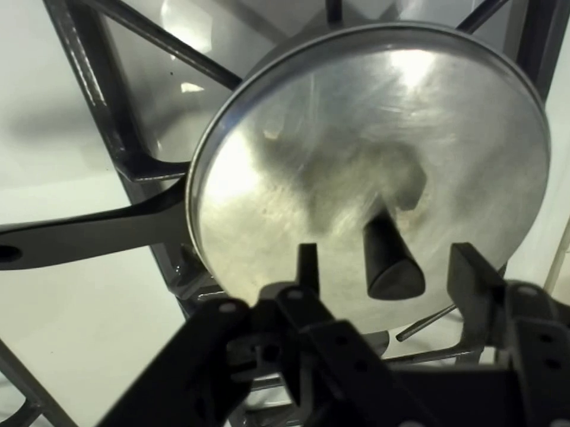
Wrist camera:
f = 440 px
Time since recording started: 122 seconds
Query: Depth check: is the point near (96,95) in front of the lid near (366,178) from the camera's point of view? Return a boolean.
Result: False
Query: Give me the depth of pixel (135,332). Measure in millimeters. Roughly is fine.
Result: 366 millimetres
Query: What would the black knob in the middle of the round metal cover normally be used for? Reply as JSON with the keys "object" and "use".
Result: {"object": "black knob", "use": "gripping the lid to lift it off or put it back on"}
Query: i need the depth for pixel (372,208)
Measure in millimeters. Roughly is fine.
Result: 176 millimetres
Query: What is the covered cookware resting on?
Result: It is resting on the black metal grate of a stove.
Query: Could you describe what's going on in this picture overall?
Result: A robot gripper's dark fingers reach in from the bottom of the view, near the black knob of a shiny metal lid. The lid covers a pot with a long black handle, which sits on black grates over a light-coloured stovetop.
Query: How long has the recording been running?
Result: The recording has been running for 122 seconds.
